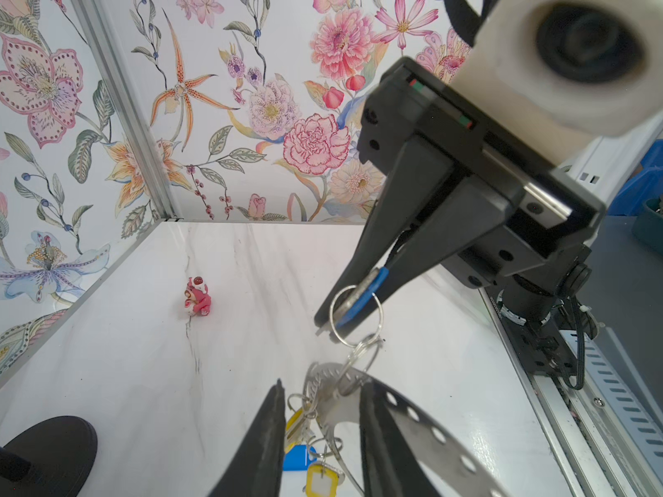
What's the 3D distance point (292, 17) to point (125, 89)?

Just about 0.391 m.

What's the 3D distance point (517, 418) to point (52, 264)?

Just about 0.765 m.

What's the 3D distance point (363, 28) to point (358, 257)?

Just about 0.565 m.

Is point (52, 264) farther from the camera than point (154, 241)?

nope

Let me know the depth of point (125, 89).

Approximately 0.584 m.

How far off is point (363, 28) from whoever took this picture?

That's 0.515 m.

